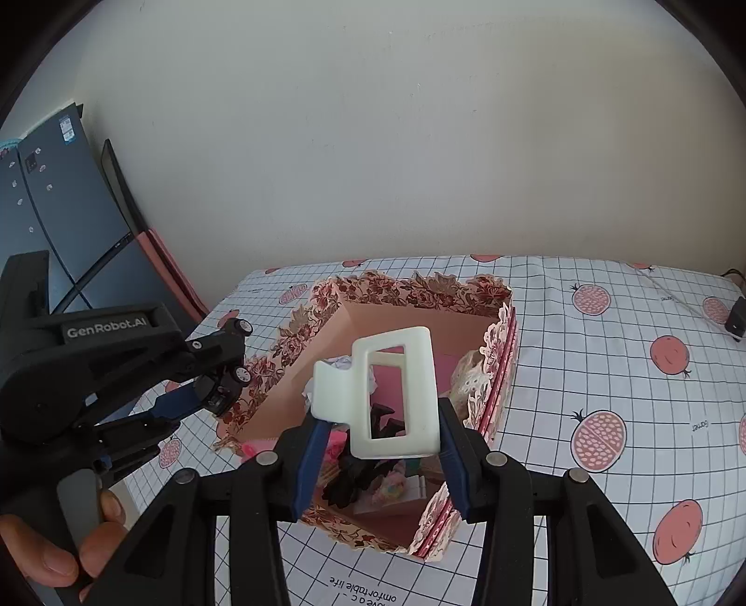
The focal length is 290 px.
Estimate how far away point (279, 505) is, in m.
0.06
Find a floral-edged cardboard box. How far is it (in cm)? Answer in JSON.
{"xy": [467, 316], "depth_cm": 29.6}
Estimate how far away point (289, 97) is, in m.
0.45
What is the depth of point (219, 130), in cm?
57.6
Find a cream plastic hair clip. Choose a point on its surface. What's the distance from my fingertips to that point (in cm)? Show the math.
Where the fingertips would meet: at (380, 408), depth ≈ 12.9 cm
Cream plastic hair clip: at (340, 392), depth ≈ 11.2 cm
Forward = object depth - fingertip depth = 11.2 - 12.9 = -1.7 cm
Right of the fingertips ≈ -1.6 cm
Down from the fingertips ≈ -1.1 cm
Distance = √(forward² + right² + down²) = √((-1.7)² + (-1.6)² + (-1.1)²) = 2.6 cm
